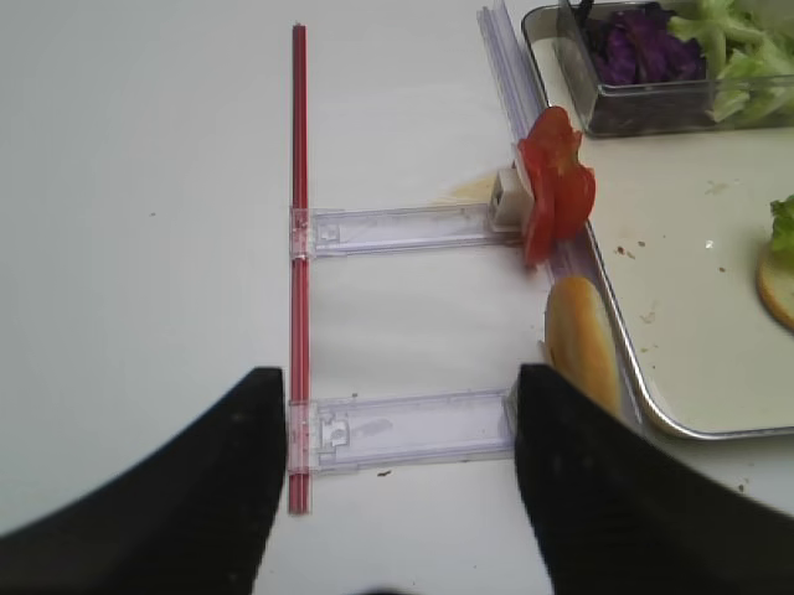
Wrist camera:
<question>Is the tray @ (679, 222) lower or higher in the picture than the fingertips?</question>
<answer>Higher.</answer>
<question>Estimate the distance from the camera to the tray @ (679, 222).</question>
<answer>About 397 mm.</answer>
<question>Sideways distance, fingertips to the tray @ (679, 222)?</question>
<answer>Right 184 mm.</answer>
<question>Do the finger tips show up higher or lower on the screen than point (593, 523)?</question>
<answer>Higher.</answer>
